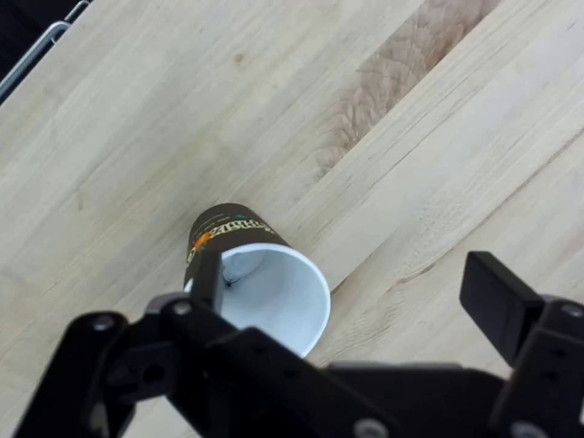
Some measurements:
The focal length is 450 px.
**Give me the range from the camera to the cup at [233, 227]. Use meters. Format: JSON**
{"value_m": 0.266}

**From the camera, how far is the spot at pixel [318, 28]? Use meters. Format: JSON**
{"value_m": 0.309}

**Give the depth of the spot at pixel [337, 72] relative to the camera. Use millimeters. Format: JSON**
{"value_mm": 324}

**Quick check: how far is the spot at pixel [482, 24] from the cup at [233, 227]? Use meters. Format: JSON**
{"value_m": 0.244}

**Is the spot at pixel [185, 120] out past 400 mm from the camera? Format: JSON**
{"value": false}

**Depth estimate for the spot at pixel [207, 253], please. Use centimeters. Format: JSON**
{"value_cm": 14.8}

